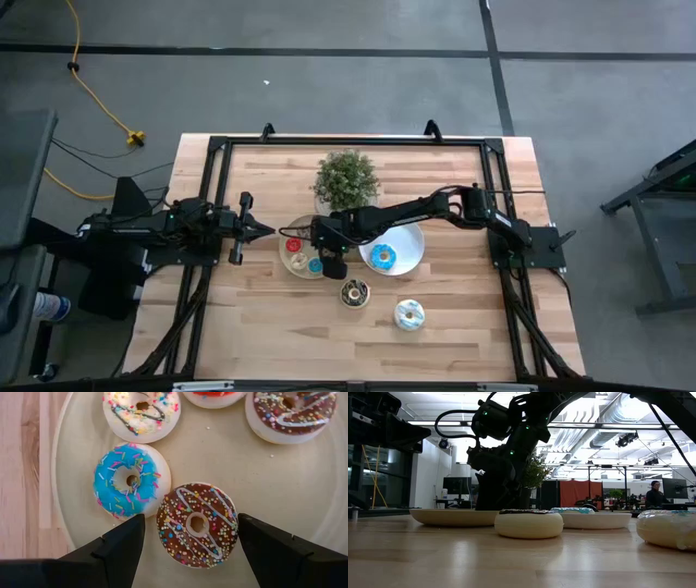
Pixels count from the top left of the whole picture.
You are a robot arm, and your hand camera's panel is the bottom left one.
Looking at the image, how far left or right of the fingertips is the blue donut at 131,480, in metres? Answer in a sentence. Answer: The left-right offset of the blue donut at 131,480 with respect to the end effector is 0.039 m to the left.
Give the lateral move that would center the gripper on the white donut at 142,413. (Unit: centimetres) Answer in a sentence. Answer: The horizontal offset in the image from the tool tip to the white donut at 142,413 is 3.2 cm to the left.
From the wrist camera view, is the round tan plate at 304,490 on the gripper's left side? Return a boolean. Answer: false
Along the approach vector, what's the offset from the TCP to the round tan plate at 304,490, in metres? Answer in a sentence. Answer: Along the gripper's pointing direction, the round tan plate at 304,490 lies ahead of the fingertips by 0.007 m.
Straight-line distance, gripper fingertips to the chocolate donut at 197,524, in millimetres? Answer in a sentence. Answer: The chocolate donut at 197,524 lies roughly 10 mm from the fingertips.
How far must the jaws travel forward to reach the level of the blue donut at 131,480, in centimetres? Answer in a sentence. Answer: Moving straight along its axis, the tool tip reaches the level of the blue donut at 131,480 after 1.2 cm.
